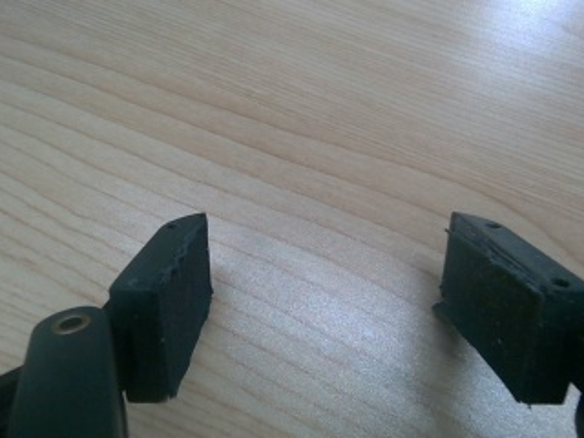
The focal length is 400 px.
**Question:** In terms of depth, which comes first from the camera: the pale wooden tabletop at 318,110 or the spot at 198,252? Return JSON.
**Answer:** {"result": "spot at 198,252"}

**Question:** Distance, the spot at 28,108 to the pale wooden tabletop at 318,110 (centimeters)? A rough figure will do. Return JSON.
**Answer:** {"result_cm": 11}

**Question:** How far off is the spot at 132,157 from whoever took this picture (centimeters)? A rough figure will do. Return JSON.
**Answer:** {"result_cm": 13}

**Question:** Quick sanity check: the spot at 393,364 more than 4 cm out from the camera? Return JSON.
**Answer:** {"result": true}

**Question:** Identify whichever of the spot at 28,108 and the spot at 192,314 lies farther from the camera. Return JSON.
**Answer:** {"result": "spot at 28,108"}

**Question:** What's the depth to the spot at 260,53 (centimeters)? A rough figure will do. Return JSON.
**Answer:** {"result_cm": 16}

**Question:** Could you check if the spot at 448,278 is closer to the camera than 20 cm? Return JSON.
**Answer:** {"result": true}

